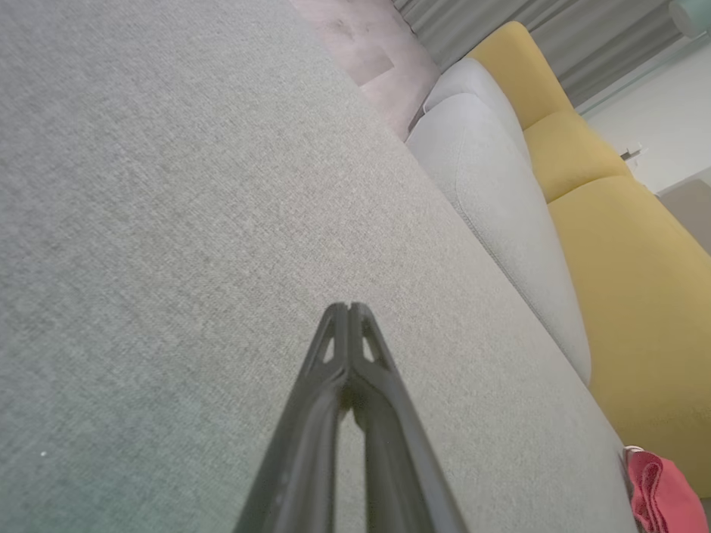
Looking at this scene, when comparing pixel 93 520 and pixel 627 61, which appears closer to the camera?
pixel 93 520

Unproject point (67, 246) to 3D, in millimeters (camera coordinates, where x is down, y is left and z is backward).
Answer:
(-7, 95, -118)

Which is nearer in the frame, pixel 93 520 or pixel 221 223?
pixel 93 520

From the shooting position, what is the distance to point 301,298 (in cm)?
17.7

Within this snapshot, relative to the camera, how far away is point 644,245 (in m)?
1.057

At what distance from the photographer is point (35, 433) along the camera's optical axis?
9.6 centimetres

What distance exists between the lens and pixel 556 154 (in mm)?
1911

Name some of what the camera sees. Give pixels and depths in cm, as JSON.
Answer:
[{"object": "jersey", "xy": [663, 498], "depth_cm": 40.4}]

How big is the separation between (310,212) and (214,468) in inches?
5.35

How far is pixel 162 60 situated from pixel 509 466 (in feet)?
1.042

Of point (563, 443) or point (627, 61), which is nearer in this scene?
point (563, 443)

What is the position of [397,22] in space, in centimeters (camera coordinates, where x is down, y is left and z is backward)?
(-188.4, -32.2, -290.7)

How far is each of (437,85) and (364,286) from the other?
212.9 cm

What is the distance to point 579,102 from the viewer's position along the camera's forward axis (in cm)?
322.8

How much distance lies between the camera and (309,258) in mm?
193

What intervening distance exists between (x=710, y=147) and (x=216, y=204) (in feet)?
7.543

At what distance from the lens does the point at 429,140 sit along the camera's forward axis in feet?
3.225

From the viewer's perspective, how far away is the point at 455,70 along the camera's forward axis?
2161mm
